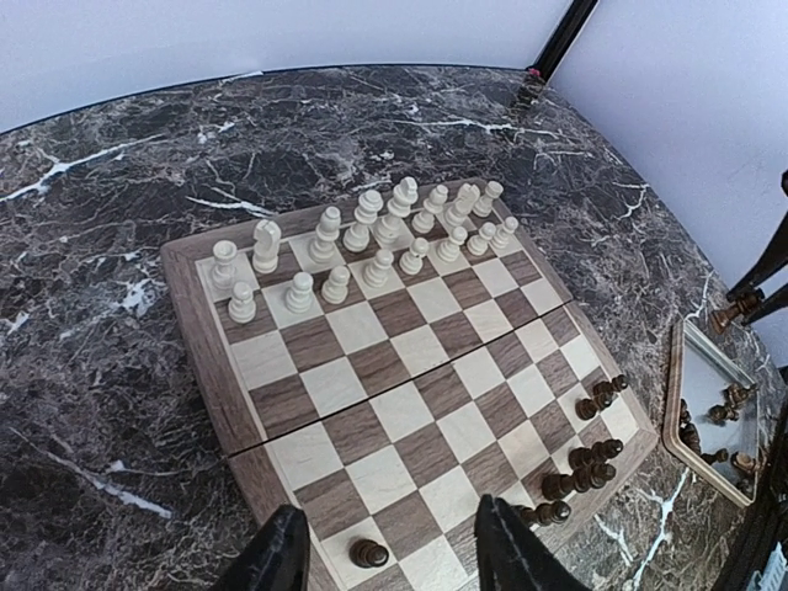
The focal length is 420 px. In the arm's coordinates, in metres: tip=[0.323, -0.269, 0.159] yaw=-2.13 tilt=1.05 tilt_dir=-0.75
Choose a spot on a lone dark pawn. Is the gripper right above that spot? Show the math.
Lone dark pawn: pixel (367, 553)
Spot straight below the gripper: (317, 535)
Offset right in the image ≈ 0.019 m
Offset up in the image ≈ -0.008 m
Image right, in the arm's axes = (cos(yaw), sin(yaw)) = (cos(-2.13), sin(-2.13)) = (-0.531, -0.848)
Image up, in the arm's axes = (-sin(yaw), cos(yaw)) = (0.848, -0.531)
Move = offset right · image right + offset up · image up = 0.019 · (-0.531, -0.848) + (-0.008) · (0.848, -0.531) = (-0.017, -0.012) m
New position = tip + move = (0.323, -0.269) + (-0.017, -0.012) = (0.306, -0.281) m
Length of the move = √((-0.017)² + (-0.012)²) = 0.021 m
Lined up (within 0.02 m)? 0.021 ≥ 0.02, so no
